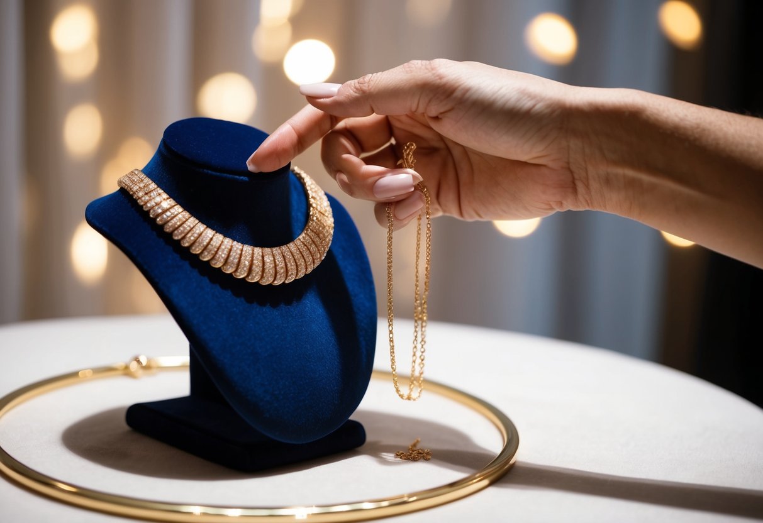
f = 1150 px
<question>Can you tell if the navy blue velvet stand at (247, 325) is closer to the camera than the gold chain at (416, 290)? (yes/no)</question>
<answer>yes</answer>
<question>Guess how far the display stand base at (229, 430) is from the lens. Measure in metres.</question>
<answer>0.579m</answer>
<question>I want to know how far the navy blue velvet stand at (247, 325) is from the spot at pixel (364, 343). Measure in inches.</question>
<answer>2.9in</answer>
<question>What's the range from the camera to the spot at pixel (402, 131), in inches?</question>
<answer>27.9in</answer>
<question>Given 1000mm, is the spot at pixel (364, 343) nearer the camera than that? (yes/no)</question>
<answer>yes</answer>
